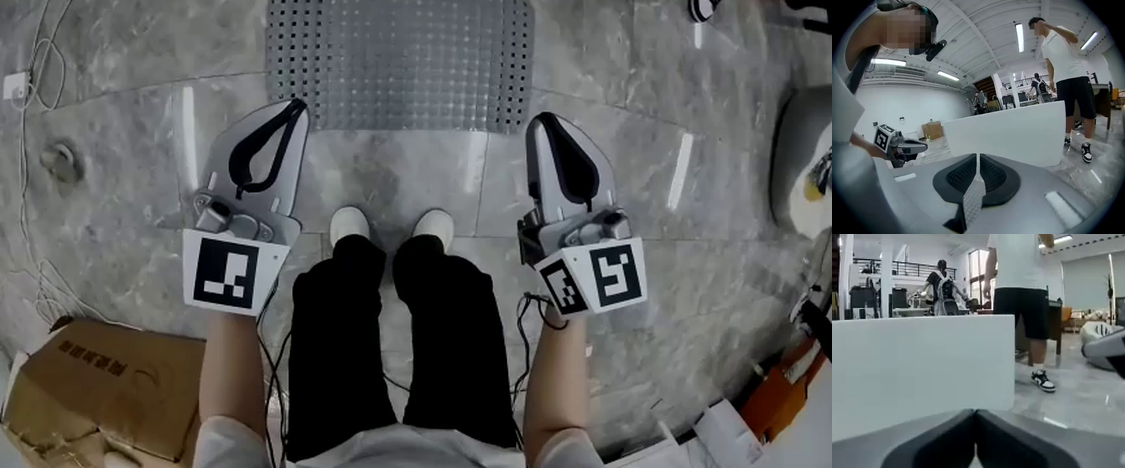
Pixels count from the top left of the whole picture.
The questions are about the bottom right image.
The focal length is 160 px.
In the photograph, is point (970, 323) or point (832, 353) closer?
point (832, 353)

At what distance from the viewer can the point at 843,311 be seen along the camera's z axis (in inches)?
99.84

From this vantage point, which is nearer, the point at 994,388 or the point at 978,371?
the point at 978,371

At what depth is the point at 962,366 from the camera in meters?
0.685

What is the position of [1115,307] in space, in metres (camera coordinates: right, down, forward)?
(3.754, -1.073, 3.672)

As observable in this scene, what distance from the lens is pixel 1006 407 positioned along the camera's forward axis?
92.8cm

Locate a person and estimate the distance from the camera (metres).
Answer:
(1020, 284), 1.039 metres

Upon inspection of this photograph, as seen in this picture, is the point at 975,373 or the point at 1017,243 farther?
the point at 1017,243

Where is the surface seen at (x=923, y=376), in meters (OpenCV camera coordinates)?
(-0.195, 0.093, 0.580)

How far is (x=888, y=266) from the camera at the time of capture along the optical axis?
2.674 m

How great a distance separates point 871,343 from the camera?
0.450 meters

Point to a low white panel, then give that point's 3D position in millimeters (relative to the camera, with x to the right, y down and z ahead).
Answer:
[859, 378], at (-361, 93, 440)

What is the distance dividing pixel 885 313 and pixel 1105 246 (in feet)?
19.439

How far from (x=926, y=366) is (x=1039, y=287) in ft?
2.944

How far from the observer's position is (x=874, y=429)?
486 millimetres

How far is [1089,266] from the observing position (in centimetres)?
401.9

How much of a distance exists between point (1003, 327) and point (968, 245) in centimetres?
393.8

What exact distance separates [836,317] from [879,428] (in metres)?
3.068

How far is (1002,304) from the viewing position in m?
1.140
